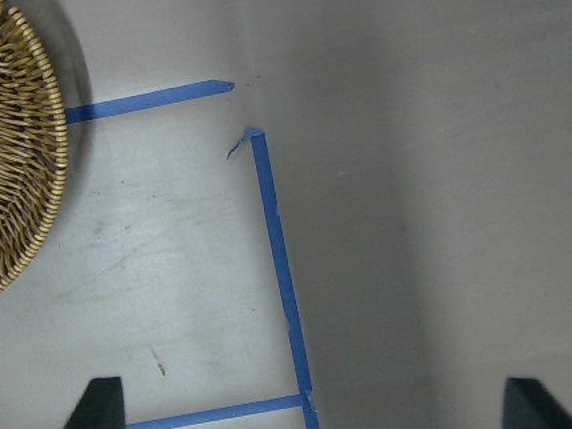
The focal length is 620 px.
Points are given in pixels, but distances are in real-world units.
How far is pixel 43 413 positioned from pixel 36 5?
29.1cm

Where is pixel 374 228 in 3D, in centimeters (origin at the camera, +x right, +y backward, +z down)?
(6.0, -43.2, 0.9)

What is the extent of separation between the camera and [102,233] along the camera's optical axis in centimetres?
42.1

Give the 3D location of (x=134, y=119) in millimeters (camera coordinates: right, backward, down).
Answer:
(-98, -398, -62)

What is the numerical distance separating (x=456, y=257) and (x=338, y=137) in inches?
4.81

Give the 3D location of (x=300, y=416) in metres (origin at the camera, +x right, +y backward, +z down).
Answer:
(0.011, -0.471, 0.150)

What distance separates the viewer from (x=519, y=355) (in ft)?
1.562

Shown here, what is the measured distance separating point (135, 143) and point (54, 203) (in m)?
0.066

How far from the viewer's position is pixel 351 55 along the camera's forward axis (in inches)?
15.50

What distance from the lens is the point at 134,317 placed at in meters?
0.441

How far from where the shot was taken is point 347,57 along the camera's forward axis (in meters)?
0.394

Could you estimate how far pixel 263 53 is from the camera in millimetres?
390

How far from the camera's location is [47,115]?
367 millimetres

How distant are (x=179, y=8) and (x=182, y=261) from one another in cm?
16.8

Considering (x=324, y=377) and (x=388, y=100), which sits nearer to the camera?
(x=388, y=100)

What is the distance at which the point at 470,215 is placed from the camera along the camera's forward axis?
435 mm

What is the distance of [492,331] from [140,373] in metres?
0.259

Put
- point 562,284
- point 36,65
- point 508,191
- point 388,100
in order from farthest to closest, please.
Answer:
point 562,284 → point 508,191 → point 388,100 → point 36,65

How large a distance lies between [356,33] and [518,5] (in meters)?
0.102

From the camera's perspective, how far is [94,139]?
399 millimetres

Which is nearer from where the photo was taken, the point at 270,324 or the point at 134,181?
the point at 134,181

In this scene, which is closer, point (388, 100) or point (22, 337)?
point (388, 100)

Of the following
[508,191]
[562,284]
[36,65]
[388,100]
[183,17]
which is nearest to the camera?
[36,65]
